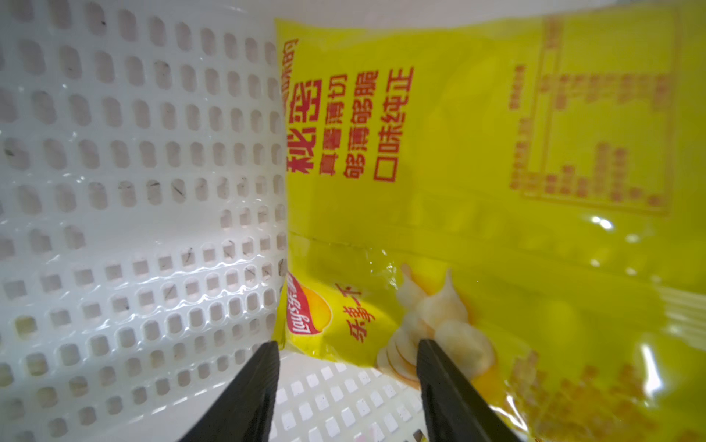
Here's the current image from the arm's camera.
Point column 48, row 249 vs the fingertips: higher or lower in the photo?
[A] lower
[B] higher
B
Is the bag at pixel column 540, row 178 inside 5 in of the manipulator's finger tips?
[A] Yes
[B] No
A
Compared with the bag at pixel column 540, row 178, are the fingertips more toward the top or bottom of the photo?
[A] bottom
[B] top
A
